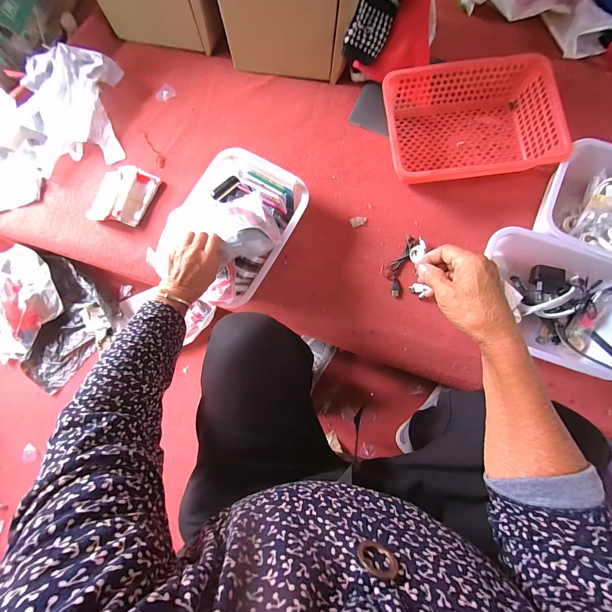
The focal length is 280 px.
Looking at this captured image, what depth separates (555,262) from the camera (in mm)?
571

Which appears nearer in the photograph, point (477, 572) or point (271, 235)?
point (477, 572)

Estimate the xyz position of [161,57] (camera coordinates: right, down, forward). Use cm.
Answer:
(-36.4, -62.8, 70.8)

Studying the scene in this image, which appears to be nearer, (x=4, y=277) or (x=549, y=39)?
(x=549, y=39)

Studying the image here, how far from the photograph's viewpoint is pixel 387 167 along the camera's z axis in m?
0.621

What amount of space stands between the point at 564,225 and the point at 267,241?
1.963 ft

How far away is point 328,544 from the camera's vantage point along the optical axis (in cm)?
21.4

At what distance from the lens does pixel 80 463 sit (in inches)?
8.73

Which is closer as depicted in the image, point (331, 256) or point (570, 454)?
point (570, 454)

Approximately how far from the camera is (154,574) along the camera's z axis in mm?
175

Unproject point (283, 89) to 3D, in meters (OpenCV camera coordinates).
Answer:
(-0.053, -0.517, 0.671)

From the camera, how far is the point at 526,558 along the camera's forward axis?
0.793ft

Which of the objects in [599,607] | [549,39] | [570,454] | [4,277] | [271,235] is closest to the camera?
[599,607]

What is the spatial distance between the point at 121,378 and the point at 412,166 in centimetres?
65.9

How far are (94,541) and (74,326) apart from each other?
2.670 ft

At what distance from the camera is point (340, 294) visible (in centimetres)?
59.7

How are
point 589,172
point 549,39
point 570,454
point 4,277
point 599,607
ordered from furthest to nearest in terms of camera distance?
point 4,277 > point 549,39 > point 589,172 > point 570,454 > point 599,607

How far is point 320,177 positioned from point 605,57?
2.202 feet

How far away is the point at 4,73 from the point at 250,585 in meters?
1.137

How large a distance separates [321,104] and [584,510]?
0.792m

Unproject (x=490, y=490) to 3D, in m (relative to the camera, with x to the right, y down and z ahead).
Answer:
(0.188, 0.188, 0.286)

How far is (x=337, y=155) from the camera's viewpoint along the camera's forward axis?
636 millimetres

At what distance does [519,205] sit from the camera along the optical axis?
23.39 inches
